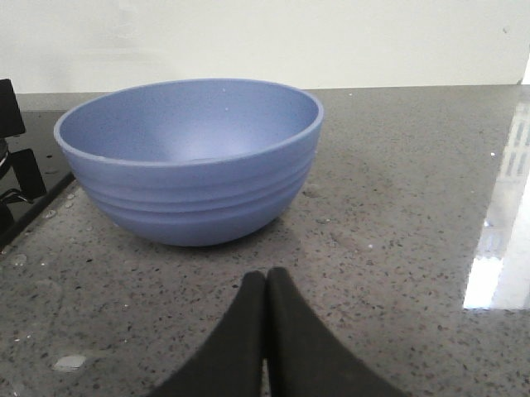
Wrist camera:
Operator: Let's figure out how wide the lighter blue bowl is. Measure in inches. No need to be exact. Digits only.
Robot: 5
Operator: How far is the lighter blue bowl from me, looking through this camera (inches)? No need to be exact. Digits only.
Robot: 7
